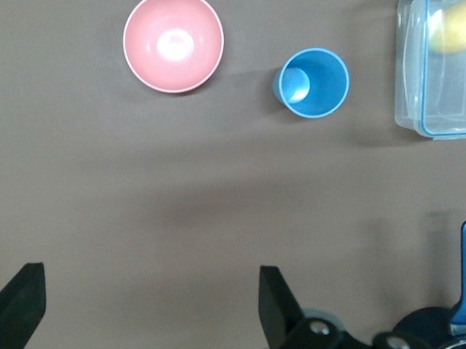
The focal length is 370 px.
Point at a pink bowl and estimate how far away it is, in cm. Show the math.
Position in the image: (173, 30)
Edge pixels: (123, 41), (223, 41)
Apparent span = 223 - 123 = 100 px
Physical span ≈ 13.8 cm
Distance = focal length × physical span / apparent span = 370 × 13.8 / 100 = 51.1 cm
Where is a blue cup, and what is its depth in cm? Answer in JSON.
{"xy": [312, 83], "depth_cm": 52.8}
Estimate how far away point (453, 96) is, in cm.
50.0
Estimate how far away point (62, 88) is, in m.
0.558
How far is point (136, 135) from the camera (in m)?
0.561
